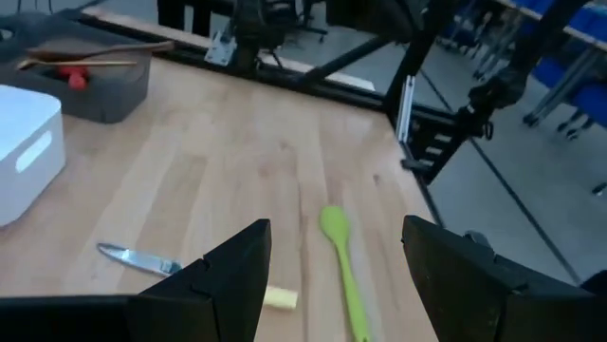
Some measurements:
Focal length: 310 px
the spot at (442, 273) camera depth ... 8.0 centimetres
the spot at (303, 267) camera depth ... 36.4 centimetres
the spot at (77, 64) camera depth ... 45.0 centimetres
the spot at (282, 101) camera depth ... 64.8 centimetres
the spot at (109, 171) camera depth ... 38.8 centimetres
the spot at (570, 157) camera depth ... 315.0 centimetres
the spot at (499, 207) z distance from camera ... 212.8 centimetres
